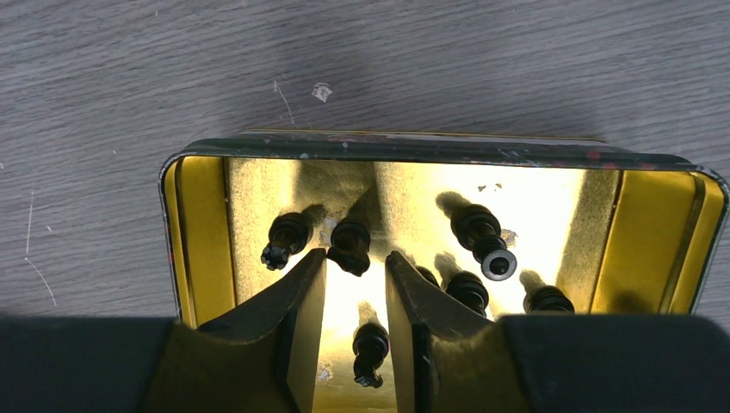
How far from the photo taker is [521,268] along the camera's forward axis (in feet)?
0.562

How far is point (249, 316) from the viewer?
0.079 m

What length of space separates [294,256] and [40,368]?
0.145 metres

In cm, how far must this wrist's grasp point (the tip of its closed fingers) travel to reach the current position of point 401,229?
3.2

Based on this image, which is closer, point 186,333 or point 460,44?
point 186,333

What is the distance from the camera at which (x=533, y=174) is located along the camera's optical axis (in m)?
0.158

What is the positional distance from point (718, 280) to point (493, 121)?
12.9cm

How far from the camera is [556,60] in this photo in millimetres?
146

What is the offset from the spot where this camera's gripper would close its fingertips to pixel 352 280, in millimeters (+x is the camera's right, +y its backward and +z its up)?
(-1, -30, -15)

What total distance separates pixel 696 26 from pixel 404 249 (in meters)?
0.142

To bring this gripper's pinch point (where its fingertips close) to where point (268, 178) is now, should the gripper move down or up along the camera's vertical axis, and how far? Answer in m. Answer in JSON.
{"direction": "up", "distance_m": 0.033}

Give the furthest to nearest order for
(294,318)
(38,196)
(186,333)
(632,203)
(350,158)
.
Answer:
(38,196) > (632,203) > (350,158) > (294,318) > (186,333)

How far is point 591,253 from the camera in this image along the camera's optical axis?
0.543 ft

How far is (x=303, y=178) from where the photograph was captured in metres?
0.166

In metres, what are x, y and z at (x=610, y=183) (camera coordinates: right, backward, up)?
(0.106, -0.156, 0.012)

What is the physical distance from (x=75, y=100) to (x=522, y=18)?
19.3cm

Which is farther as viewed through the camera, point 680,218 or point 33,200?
point 33,200

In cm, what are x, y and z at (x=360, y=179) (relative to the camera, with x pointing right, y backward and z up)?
(0.0, -16.4, 1.4)

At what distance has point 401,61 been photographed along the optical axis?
15.1cm

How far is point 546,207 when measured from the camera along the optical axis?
0.161 metres

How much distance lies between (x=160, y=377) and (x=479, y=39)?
0.506ft

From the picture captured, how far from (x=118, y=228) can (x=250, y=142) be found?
11.0cm

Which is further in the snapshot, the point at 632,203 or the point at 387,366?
the point at 387,366

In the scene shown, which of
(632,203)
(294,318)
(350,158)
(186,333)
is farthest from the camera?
(632,203)

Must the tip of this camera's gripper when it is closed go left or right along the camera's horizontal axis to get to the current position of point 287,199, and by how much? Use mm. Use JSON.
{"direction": "left", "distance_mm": 30}

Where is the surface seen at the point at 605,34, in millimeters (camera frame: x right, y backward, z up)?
(95, -142, 68)

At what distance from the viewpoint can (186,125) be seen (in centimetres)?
16.4
